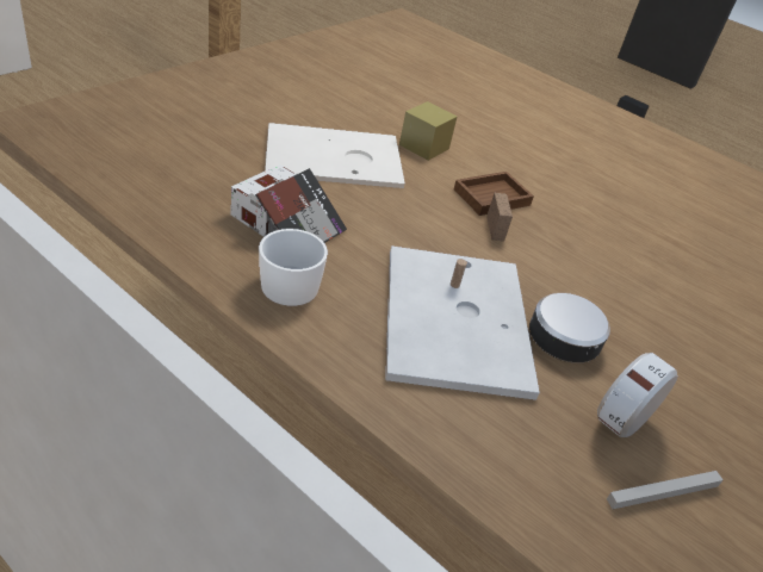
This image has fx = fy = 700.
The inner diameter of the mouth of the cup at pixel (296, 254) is 7 cm.
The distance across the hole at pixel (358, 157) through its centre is 4 cm.
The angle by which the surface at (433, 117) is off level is 1°.
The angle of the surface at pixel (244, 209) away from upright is 0°.
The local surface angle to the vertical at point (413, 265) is 90°.
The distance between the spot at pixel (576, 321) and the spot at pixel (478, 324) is 11 cm.
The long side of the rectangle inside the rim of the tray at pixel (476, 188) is 8 cm.
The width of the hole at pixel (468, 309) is 3 cm.
